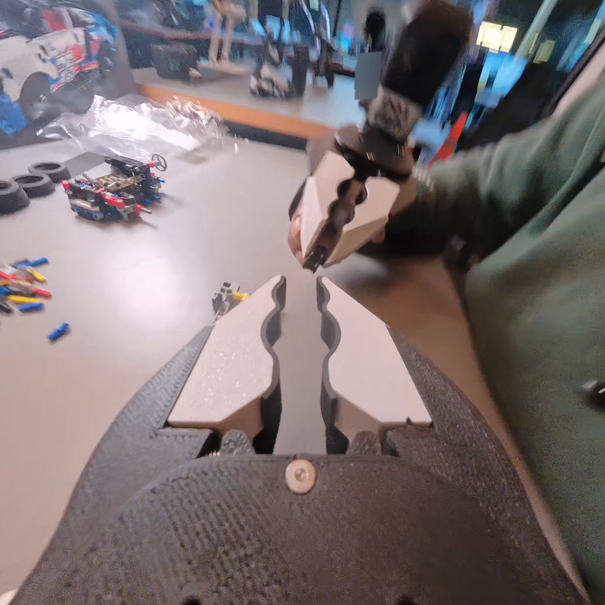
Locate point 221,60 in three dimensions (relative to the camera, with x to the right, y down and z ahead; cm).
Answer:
(-33.3, -99.6, 104.2)

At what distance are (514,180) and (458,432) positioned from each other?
385 mm

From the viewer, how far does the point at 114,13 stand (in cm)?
46.3

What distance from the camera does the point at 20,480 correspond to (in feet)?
0.469

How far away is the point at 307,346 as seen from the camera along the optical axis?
0.239 m

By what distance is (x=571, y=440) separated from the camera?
0.171m

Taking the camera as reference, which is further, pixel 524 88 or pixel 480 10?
pixel 480 10

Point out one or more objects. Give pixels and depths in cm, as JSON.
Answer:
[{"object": "table", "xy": [131, 343], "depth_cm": 21.1}, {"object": "crumpled plastic bag", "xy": [131, 124], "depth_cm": 44.0}, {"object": "half-built car", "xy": [112, 191], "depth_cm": 32.0}]

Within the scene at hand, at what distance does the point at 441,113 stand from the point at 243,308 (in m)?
2.450

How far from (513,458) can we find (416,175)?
13.33 inches

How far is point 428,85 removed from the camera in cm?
18.4

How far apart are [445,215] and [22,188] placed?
21.95 inches

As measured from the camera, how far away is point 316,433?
0.616 ft

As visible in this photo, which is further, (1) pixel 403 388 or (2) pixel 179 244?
(2) pixel 179 244

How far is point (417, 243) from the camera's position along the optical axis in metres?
0.377

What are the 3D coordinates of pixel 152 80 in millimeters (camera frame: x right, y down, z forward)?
(-366, -543, 620)

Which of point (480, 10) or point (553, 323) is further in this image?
point (480, 10)

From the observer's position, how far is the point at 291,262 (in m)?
0.324
